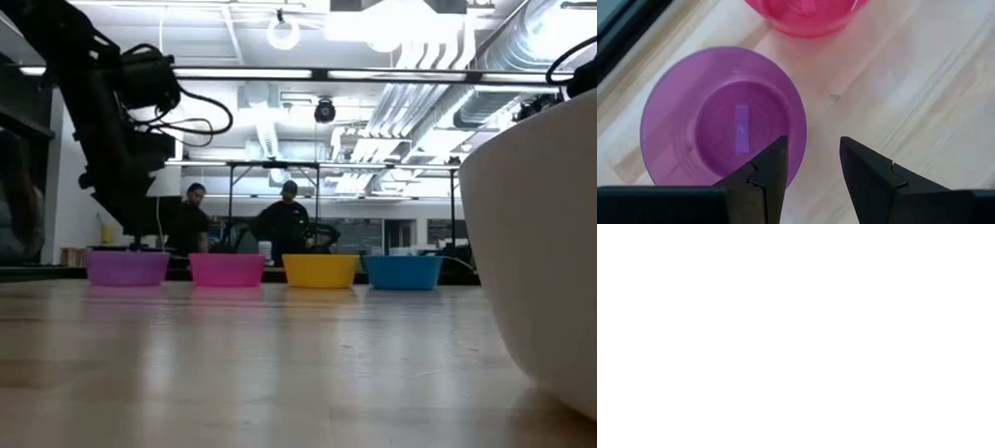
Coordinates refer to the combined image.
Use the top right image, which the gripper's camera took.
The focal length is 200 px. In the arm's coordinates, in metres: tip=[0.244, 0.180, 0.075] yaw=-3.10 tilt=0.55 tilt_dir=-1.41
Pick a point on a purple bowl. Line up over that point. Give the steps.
Purple bowl: at (722, 121)
Where the gripper would land: (815, 151)
Offset right in the picture ~ -0.082 m
Offset up in the picture ~ 0.026 m
Picture right, in the arm's axes = (cos(yaw), sin(yaw)) = (cos(-3.10), sin(-3.10)) = (-0.999, -0.042)
Picture up, in the arm's axes = (-sin(yaw), cos(yaw)) = (0.042, -0.999)
Move = offset right * picture right + offset up * picture up = -0.082 * (-0.999, -0.042) + 0.026 * (0.042, -0.999) = (0.083, -0.023) m
Goal = tip + move = (0.244, 0.180) + (0.083, -0.023) = (0.327, 0.157) m
Distance to move = sqrt(0.083**2 + (-0.023)**2) = 0.086 m
Lined up before moving (within 0.02 m)? 0.086 >= 0.02, so no
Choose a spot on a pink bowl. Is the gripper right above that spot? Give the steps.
Pink bowl: at (802, 13)
Where the gripper would land: (815, 151)
Offset right in the picture ~ -0.010 m
Offset up in the picture ~ 0.128 m
Picture right, in the arm's axes = (cos(yaw), sin(yaw)) = (cos(-3.10), sin(-3.10)) = (-0.999, -0.042)
Picture up, in the arm's axes = (-sin(yaw), cos(yaw)) = (0.042, -0.999)
Move = offset right * picture right + offset up * picture up = -0.010 * (-0.999, -0.042) + 0.128 * (0.042, -0.999) = (0.015, -0.127) m
Goal = tip + move = (0.244, 0.180) + (0.015, -0.127) = (0.259, 0.053) m
Distance to move = sqrt(0.015**2 + (-0.127)**2) = 0.128 m
Lined up (within 0.02 m)? 0.128 >= 0.02, so no
